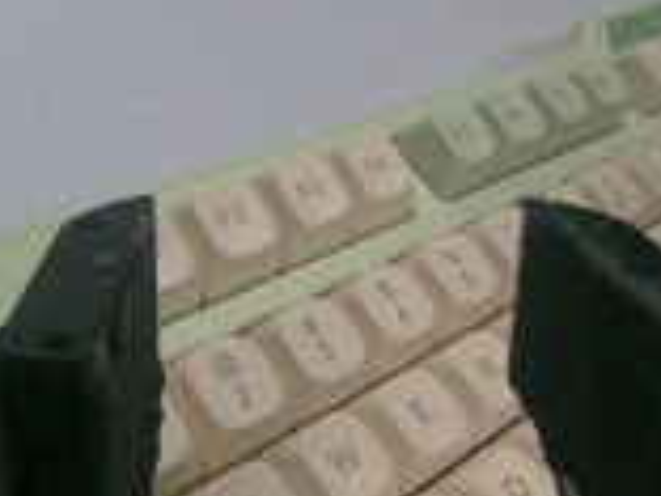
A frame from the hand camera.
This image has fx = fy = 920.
How far away does the surface at (624, 19) sit from the point where this was shot? Roughly is fine.
Answer: ~0.29 meters
How far are the surface at (154, 82) and the surface at (328, 10) from each other? Roughly is fine.
Answer: ~0.08 meters
Depth-wise, which is further back, the surface at (74, 129) or the surface at (328, 10)?
Answer: the surface at (328, 10)
Looking at this photo, is the surface at (10, 150) farther from the camera than the surface at (154, 82)? Answer yes or no.
Answer: no
Roughly how far is the surface at (74, 129) from the surface at (277, 459) in the actual scene? Roughly is fine.
Answer: ~0.12 meters
How far is the surface at (163, 493) from me, looking through this camera? Roughly is fine.
Answer: ~0.13 meters
